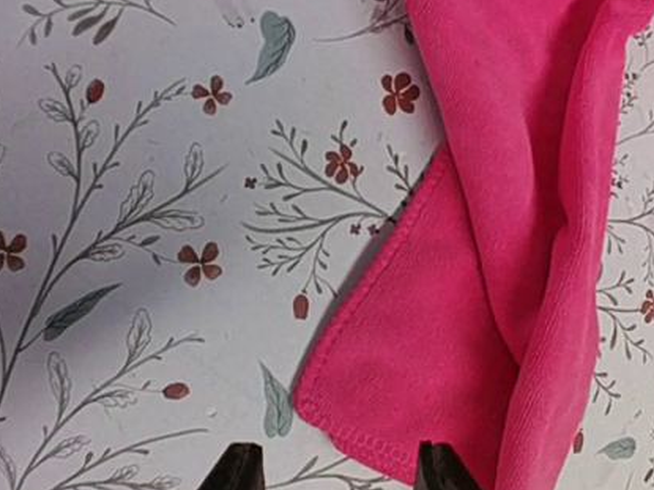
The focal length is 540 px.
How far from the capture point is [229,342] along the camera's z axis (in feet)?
0.556

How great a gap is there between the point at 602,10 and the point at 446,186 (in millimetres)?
116

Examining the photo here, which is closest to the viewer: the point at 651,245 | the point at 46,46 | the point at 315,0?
the point at 46,46

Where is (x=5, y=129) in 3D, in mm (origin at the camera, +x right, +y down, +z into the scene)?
(-101, -34, 146)

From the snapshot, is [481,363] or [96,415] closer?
[96,415]

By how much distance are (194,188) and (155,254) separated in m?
0.024

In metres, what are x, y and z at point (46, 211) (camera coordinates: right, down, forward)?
(-0.087, -0.009, 0.151)

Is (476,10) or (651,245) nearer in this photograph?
(476,10)

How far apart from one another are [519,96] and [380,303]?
97 mm

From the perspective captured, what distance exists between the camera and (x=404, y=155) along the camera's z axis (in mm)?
190

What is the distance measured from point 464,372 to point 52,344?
14.3 cm

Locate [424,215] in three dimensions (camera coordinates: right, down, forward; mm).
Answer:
(35, -10, 189)

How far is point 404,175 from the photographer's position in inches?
7.47

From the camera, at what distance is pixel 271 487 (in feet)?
0.568

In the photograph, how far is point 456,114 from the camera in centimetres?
18.3

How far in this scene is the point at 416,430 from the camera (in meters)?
0.187

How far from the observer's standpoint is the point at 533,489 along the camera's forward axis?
0.178 m

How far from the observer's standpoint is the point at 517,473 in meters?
0.174

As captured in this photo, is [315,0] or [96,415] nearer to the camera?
[96,415]

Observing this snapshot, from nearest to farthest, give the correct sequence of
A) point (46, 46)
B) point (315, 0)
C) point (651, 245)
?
point (46, 46) < point (315, 0) < point (651, 245)

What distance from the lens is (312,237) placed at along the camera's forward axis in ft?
0.586

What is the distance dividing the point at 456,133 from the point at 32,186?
144mm

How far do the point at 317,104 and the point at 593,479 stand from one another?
21.4cm
